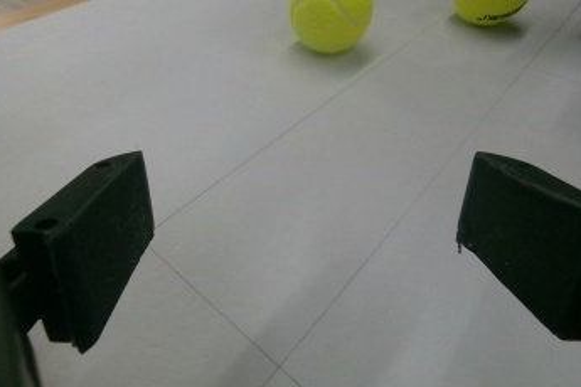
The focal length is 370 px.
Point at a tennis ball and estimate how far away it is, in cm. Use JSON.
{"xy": [329, 21], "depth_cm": 26.6}
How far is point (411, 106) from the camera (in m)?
0.258
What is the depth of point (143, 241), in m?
0.094
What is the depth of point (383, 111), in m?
0.254
